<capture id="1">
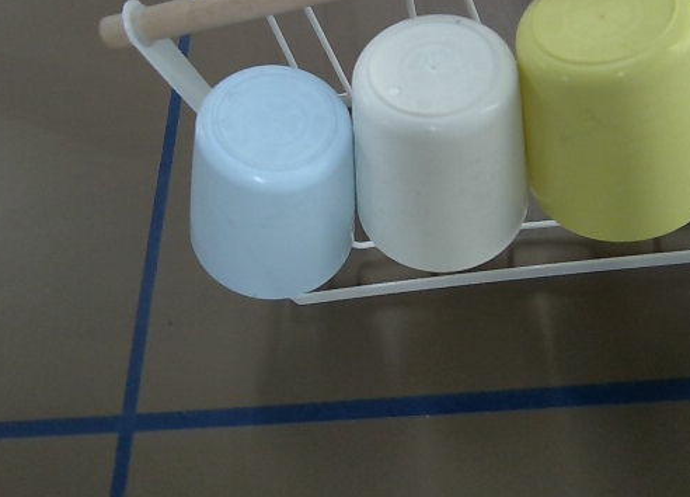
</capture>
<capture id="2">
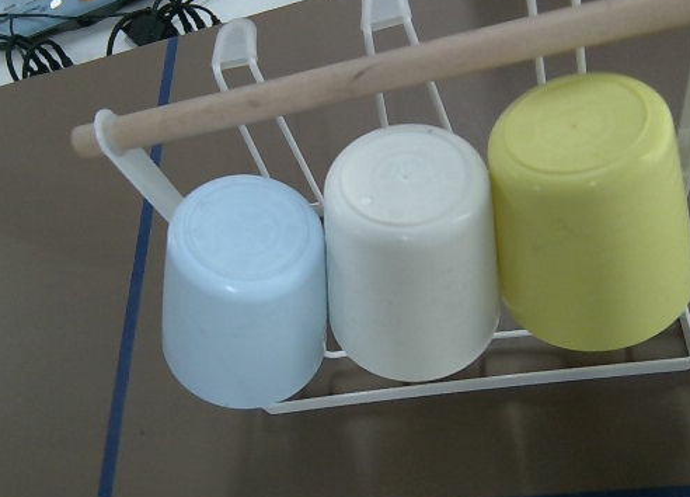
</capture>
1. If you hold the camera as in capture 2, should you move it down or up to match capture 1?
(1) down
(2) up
(1)
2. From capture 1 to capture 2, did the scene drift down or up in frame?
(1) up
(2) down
(2)
